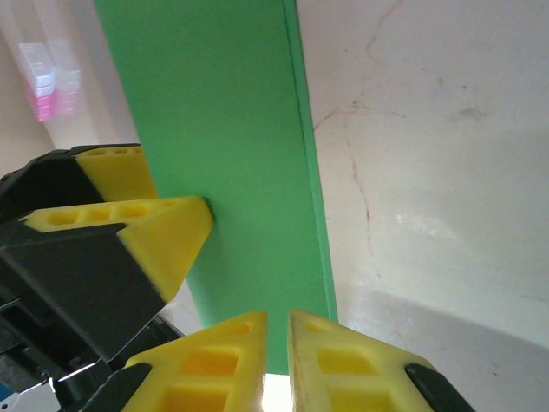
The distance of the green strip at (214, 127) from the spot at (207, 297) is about 0.09 m.
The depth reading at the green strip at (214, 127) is 0.14 m.
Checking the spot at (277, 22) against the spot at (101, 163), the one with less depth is the spot at (277, 22).
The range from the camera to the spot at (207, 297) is 0.18 m.
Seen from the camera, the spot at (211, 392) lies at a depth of 0.06 m.
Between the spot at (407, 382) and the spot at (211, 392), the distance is 0.03 m.
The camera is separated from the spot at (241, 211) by 0.15 m.
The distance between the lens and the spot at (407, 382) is 0.06 m.
